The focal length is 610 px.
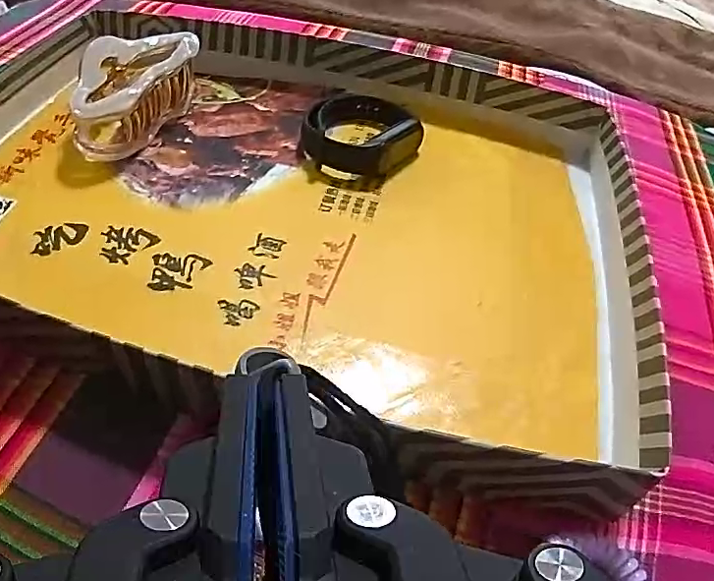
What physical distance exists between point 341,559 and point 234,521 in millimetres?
15

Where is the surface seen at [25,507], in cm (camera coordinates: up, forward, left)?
(-7.0, 15.8, 9.9)

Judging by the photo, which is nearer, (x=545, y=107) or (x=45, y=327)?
(x=45, y=327)

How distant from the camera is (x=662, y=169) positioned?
0.346m

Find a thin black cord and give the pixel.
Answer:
[342, 405]

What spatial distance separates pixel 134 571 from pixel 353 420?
92 millimetres

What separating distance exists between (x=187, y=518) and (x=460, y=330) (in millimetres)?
170

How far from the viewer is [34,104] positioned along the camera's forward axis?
12.01 inches

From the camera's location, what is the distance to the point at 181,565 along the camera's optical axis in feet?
0.230

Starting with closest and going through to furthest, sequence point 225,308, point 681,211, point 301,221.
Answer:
point 225,308 < point 301,221 < point 681,211

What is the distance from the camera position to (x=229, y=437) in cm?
9.2

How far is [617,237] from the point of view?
26.4 cm

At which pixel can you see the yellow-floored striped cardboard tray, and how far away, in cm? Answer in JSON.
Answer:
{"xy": [524, 271], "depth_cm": 26.0}

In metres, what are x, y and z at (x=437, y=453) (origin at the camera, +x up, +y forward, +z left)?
(-0.047, 0.169, -0.024)

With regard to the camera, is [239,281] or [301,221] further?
[301,221]

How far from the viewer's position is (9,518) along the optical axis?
154 millimetres

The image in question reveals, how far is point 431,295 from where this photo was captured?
24.2 cm

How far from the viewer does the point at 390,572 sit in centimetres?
6.8

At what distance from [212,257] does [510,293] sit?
12.4cm
